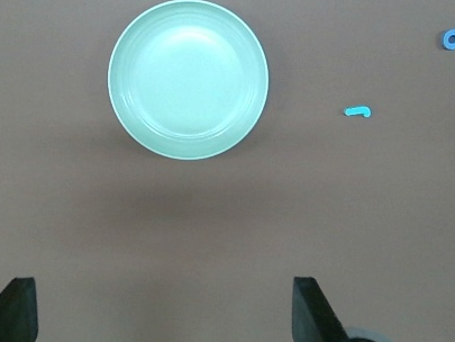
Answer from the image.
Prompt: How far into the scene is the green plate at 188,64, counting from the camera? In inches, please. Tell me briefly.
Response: From the lens, the green plate at 188,64 is about 21.7 in away.

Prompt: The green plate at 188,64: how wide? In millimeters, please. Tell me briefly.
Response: The breadth of the green plate at 188,64 is about 195 mm.

